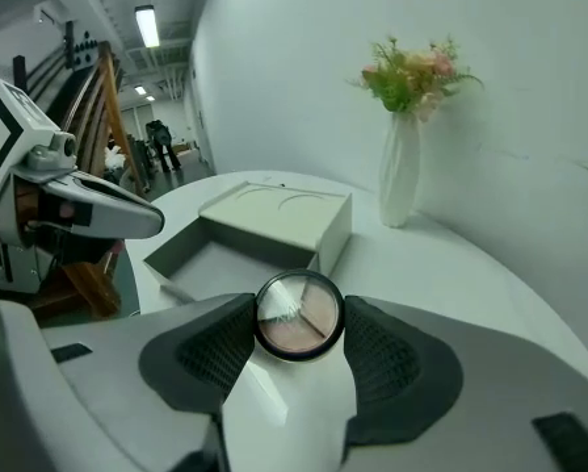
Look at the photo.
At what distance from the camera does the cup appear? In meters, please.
not in the image
Looking at this photo, what's the depth of the point at (151, 112)? In meters, please.
3.607
For this image, determine the depth of the round powder compact. In meters, please.
0.103
